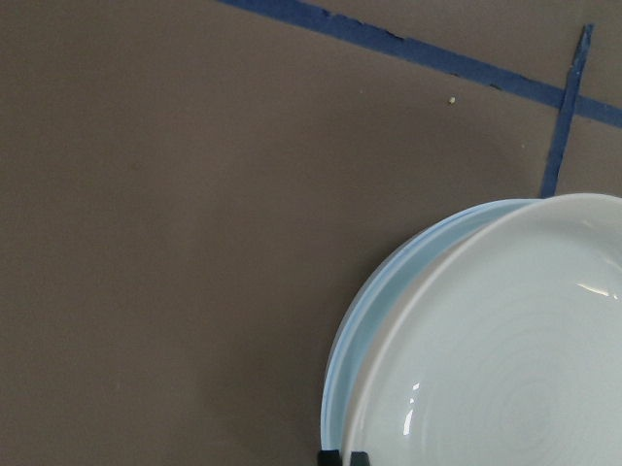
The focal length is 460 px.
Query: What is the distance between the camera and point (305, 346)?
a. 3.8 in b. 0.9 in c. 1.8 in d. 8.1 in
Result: d
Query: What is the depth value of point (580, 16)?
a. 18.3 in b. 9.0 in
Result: b
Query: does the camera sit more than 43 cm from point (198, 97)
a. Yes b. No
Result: b
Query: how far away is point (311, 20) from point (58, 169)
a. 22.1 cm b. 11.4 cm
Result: b
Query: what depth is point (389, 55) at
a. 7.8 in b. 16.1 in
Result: a
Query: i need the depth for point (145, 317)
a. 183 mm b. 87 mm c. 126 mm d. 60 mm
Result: a
